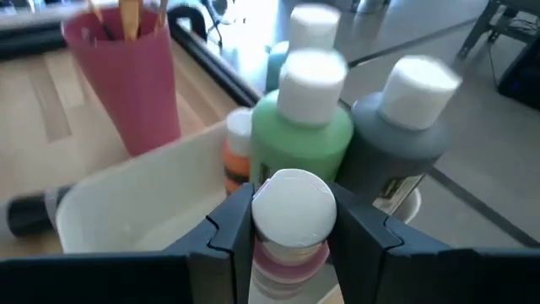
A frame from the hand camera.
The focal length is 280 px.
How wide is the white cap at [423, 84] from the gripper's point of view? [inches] ~1.0 in.
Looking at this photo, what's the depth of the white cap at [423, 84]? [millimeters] ~112 mm.
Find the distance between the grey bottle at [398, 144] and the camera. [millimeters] ~125 mm.
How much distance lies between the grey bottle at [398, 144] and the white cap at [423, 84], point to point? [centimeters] ~2.8 cm.
